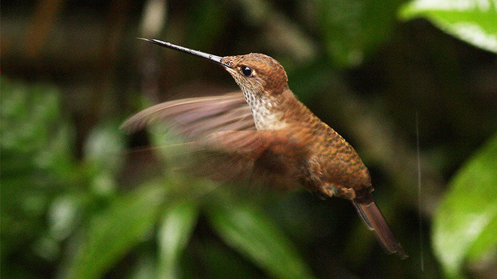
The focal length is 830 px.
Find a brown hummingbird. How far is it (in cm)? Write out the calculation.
Position in the image: (271, 137)
Endpoints: (143, 38), (406, 255)
Apparent size = √((406 - 143)² + (255 - 38)²) = 341 px
Physical size ≈ 11.2 cm
Depth = focal length × physical size / apparent size = 830 × 11.2 / 341 = 27.3 cm
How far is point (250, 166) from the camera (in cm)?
27.7
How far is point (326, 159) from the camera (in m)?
0.28
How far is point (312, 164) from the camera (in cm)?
27.3
